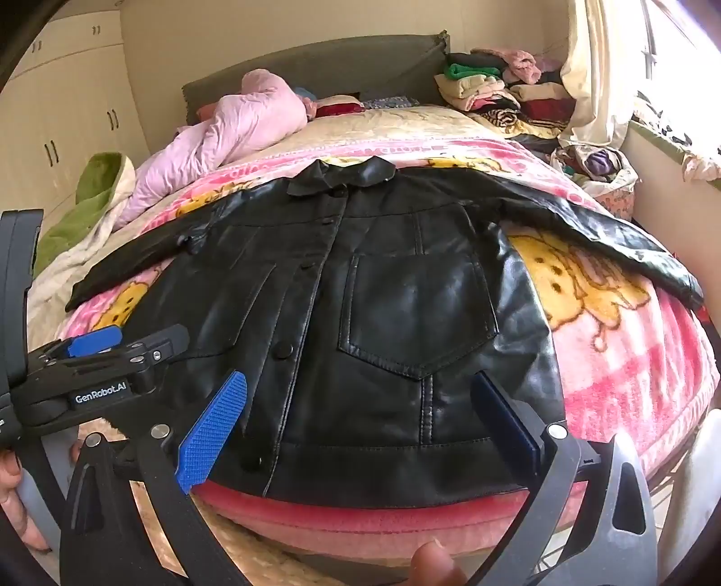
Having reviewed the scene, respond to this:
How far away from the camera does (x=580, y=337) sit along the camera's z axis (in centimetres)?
19.5

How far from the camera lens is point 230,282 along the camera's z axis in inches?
11.35

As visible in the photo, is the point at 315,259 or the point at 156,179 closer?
the point at 315,259

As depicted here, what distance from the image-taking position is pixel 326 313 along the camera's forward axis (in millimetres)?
242

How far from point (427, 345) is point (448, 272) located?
3.61 inches

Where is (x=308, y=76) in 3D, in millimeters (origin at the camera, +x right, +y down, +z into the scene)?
(-361, -1563, 1502)

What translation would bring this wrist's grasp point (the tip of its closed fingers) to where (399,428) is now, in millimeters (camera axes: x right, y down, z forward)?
(26, 50, 38)

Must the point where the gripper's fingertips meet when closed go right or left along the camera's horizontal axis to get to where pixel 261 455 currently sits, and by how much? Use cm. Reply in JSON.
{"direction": "left", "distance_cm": 6.9}

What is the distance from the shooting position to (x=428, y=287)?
0.25 metres

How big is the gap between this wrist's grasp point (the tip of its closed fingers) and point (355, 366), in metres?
0.08

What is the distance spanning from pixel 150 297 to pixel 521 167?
0.74 meters

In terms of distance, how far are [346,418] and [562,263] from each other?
28.4 centimetres

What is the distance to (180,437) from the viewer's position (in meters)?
0.06

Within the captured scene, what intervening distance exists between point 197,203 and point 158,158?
49.7 centimetres

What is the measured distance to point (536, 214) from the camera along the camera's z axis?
0.901ft

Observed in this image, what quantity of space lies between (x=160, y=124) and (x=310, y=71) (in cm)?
157.4

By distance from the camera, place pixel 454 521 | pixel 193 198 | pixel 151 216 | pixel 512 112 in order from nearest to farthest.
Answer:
pixel 454 521 < pixel 193 198 < pixel 151 216 < pixel 512 112

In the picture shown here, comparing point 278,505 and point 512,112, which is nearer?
point 278,505

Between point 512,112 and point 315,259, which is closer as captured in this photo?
point 315,259

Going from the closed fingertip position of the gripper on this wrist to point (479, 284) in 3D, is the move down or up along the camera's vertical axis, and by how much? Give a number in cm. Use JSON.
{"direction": "up", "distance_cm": 4.7}

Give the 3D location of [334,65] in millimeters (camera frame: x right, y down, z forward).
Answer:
(-169, -1627, 1450)

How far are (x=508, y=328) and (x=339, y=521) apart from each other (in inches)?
7.37

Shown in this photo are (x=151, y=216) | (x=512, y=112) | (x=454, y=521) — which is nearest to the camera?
(x=454, y=521)

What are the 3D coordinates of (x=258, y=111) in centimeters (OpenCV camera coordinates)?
(-39.1, -72.1, 85.7)

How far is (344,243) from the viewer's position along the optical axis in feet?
1.09

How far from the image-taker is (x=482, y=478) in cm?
13.1

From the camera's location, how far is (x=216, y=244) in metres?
0.37
